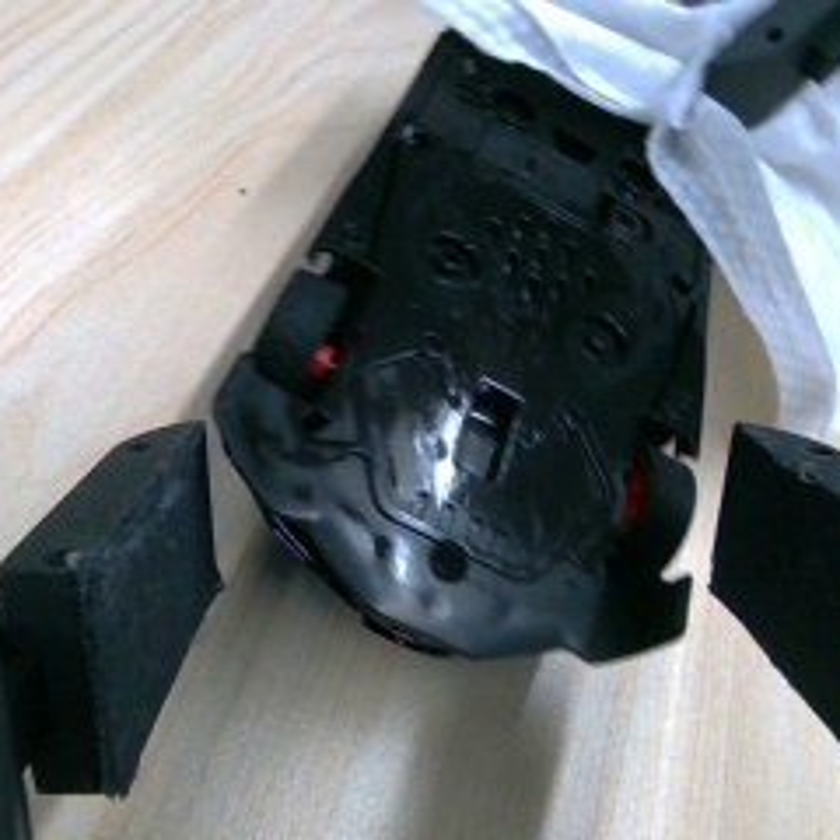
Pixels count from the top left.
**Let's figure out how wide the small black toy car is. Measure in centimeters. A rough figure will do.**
about 6 cm

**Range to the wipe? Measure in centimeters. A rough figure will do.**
about 14 cm

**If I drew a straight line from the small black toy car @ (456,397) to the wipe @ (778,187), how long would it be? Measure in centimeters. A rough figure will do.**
about 9 cm

